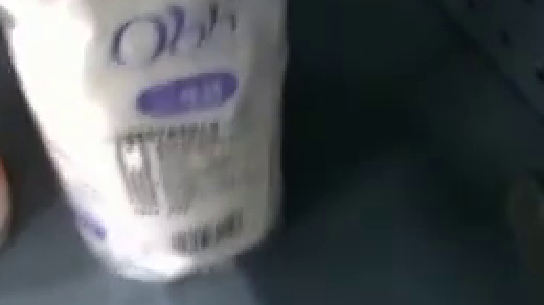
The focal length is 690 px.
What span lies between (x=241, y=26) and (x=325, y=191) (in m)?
0.105

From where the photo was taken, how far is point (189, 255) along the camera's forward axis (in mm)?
247

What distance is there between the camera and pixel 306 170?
286 millimetres

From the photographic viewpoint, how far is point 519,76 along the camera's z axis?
0.299 meters

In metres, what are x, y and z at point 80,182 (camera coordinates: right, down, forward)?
(-0.063, 0.010, 0.223)

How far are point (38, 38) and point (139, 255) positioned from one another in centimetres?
9.6

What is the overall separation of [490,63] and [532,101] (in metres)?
0.028

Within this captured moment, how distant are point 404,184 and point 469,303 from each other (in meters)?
0.054

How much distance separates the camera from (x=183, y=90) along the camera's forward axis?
196 mm

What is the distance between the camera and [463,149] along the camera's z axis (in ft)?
0.960

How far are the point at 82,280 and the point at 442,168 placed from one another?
0.493 ft

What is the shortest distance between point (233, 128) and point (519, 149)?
136 mm

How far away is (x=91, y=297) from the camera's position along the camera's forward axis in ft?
0.806

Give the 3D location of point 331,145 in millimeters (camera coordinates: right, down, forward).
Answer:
(25, -3, 293)

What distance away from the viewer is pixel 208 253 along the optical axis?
0.251m

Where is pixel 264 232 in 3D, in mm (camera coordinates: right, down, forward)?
(-3, 31, 264)

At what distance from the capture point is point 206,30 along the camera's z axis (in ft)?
0.610

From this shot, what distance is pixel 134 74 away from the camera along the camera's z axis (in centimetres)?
18.6
